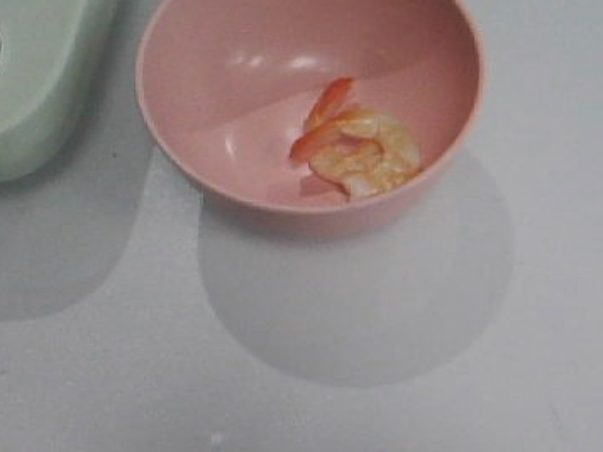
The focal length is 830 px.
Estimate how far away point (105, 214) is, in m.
0.36
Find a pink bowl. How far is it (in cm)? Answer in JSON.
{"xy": [251, 38], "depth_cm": 36.0}
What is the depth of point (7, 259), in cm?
35.1
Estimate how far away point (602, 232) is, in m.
0.37
